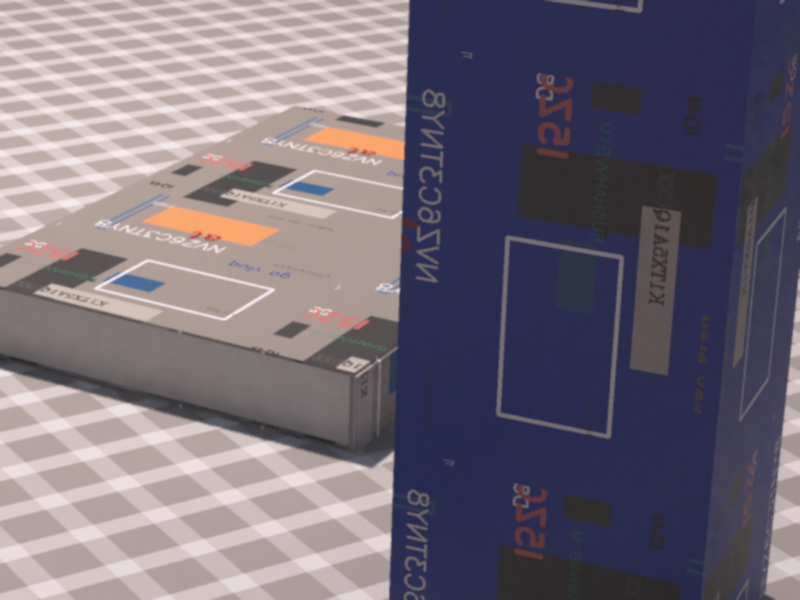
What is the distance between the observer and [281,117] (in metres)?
0.794

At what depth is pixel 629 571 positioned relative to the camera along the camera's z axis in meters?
0.470

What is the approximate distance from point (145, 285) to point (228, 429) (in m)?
0.058

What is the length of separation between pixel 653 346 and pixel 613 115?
0.158 feet

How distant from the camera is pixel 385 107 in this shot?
88.8cm

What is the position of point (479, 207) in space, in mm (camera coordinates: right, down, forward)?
(16, -19, 455)

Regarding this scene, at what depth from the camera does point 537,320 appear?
459 mm

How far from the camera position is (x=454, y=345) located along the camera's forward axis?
1.537ft

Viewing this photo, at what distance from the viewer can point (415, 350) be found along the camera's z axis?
0.473 metres

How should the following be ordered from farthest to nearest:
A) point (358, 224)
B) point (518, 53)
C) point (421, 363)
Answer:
1. point (358, 224)
2. point (421, 363)
3. point (518, 53)

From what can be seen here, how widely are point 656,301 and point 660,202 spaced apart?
0.021 metres

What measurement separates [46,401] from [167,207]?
10.3cm

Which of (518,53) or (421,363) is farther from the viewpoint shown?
(421,363)

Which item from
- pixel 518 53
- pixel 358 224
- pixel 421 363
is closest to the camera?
pixel 518 53

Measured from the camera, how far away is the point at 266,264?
0.661 m

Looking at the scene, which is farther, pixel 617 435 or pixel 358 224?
pixel 358 224

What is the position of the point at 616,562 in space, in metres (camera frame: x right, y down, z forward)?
(0.045, 0.055, 0.471)

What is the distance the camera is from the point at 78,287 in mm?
639

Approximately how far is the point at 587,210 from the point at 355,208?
0.267 metres

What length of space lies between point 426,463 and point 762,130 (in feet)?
0.336

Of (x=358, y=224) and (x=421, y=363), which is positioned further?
(x=358, y=224)

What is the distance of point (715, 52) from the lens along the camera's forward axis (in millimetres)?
425

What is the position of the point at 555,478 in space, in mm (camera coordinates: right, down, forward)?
(33, 37, 470)
